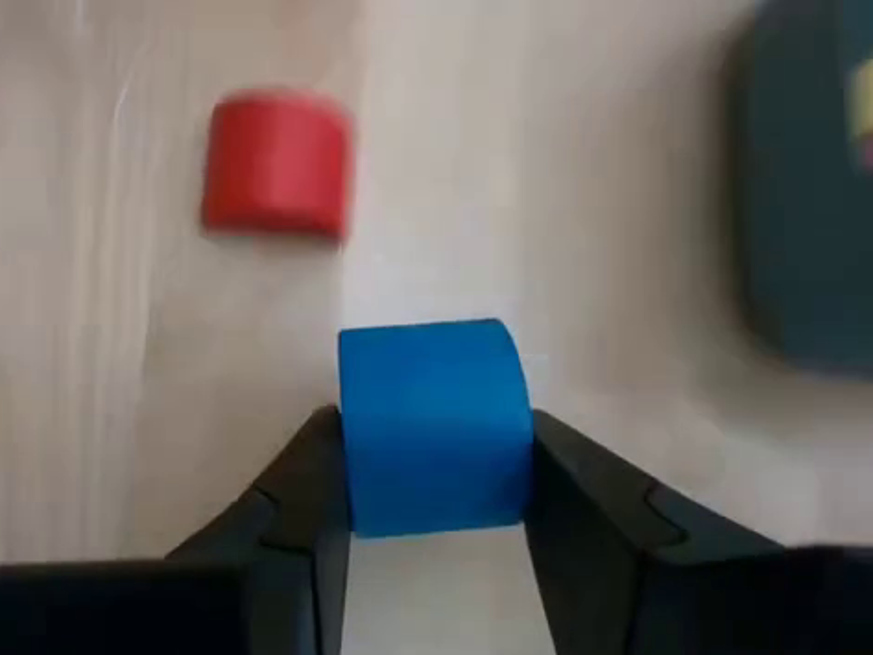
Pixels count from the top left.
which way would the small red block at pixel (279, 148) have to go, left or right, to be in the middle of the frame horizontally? right
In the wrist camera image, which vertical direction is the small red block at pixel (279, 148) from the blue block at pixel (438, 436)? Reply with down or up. up
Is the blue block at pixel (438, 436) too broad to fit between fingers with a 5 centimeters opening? no
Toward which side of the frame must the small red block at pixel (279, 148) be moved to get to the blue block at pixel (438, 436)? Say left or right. right
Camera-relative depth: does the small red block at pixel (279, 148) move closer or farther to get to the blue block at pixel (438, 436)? closer
